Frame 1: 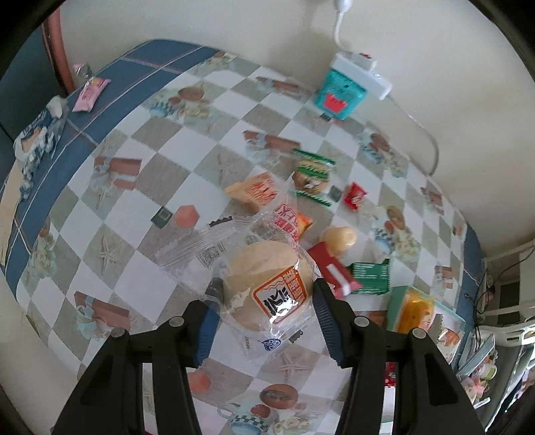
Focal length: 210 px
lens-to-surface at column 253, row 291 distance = 96 millimetres.
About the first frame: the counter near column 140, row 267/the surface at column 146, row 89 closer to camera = The counter near column 140, row 267.
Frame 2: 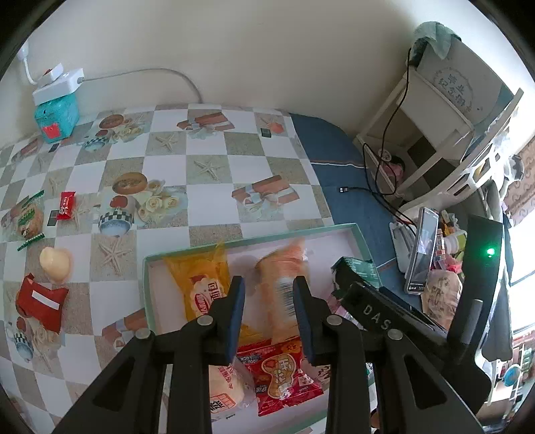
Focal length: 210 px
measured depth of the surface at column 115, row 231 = 201 millimetres.
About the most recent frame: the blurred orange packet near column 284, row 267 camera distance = 200 millimetres.
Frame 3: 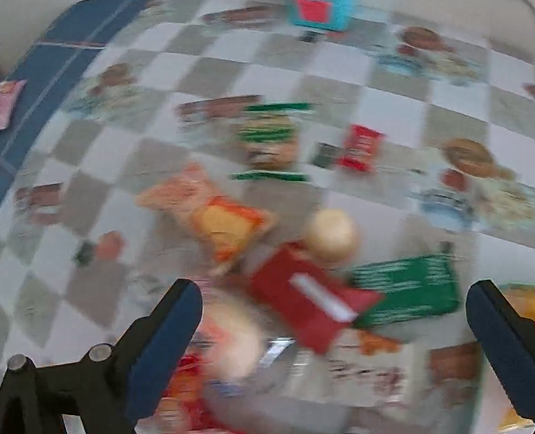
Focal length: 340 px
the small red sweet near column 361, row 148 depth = 264 millimetres.
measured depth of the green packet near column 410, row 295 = 205 millimetres.
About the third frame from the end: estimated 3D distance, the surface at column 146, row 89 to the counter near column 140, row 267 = 337 millimetres.
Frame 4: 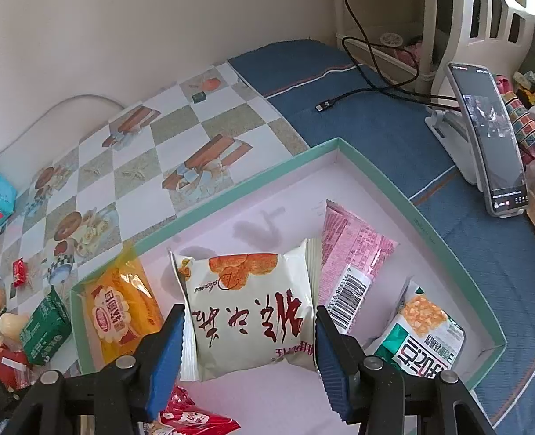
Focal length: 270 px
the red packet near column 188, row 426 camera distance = 128 millimetres.
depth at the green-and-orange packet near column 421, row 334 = 143 millimetres.
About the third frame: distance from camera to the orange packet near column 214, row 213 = 238 millimetres.
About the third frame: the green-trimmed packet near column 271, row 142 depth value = 273 millimetres.
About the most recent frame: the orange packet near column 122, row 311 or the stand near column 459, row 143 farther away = The stand.
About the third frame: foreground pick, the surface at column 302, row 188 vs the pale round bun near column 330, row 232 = The pale round bun near column 330, row 232.
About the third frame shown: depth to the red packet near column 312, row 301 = 202 millimetres.
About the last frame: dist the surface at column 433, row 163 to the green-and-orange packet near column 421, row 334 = 187 millimetres.
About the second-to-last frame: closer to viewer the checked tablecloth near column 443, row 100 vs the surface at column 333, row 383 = The surface at column 333, row 383.
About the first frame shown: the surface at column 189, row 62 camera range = 321 millimetres.
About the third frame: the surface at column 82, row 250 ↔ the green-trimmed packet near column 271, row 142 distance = 208 millimetres.
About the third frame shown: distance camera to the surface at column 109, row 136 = 340 millimetres.
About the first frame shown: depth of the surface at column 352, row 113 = 375 millimetres.
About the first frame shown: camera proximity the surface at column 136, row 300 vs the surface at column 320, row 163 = The surface at column 136, row 300.
